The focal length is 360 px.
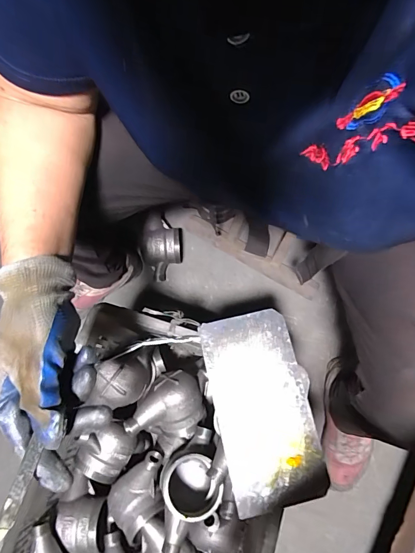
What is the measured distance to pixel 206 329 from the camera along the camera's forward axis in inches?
19.20

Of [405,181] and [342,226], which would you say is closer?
[405,181]

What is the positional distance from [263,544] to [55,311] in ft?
1.230

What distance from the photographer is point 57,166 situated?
32.0 centimetres

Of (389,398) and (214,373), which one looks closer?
(389,398)

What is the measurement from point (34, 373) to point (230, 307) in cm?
54.9

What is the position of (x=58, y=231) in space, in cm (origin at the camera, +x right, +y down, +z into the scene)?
(-13.0, -3.9, 31.3)

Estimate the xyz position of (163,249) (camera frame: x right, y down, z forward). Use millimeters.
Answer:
(-91, -55, 740)

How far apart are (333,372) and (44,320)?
0.576m

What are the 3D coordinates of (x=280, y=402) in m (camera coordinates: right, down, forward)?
(0.096, 0.164, 0.470)

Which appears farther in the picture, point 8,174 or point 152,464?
point 152,464

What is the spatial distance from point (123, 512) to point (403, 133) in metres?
0.585

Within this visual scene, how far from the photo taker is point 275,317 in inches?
19.63

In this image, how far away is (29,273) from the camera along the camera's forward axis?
0.279m

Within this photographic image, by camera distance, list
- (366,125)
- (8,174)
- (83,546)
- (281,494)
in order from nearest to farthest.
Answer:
1. (366,125)
2. (8,174)
3. (281,494)
4. (83,546)

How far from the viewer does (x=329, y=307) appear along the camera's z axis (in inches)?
30.29

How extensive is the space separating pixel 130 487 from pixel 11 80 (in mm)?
535

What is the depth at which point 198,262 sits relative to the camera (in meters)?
0.816

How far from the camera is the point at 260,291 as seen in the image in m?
0.789

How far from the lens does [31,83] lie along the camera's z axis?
0.305 m

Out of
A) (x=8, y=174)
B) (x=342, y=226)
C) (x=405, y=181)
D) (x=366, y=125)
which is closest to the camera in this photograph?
(x=366, y=125)

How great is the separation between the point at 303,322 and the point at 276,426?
13.44 inches

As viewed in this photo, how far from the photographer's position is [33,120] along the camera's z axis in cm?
31.3
